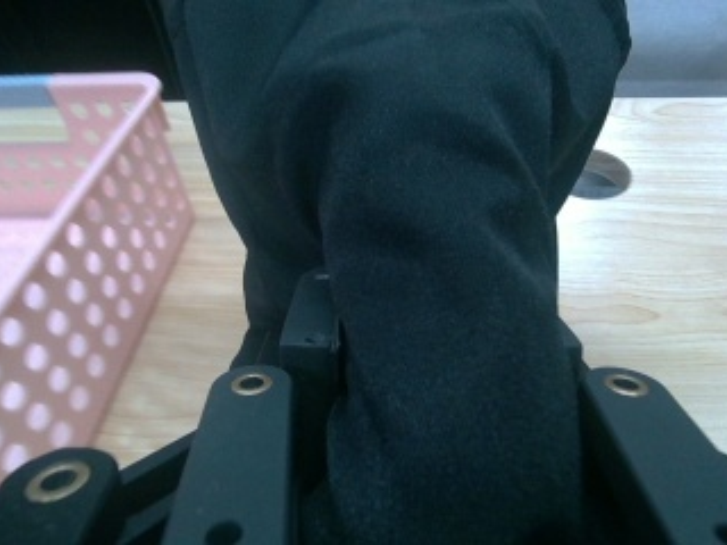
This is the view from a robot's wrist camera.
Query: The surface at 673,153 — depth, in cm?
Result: 30 centimetres
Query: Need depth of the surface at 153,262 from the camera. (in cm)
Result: 25 centimetres
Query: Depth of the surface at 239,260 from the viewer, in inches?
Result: 11 inches
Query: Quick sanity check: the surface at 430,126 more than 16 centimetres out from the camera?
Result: No
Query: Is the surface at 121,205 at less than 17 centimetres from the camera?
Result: No
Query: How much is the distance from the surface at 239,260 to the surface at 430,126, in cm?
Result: 21 centimetres
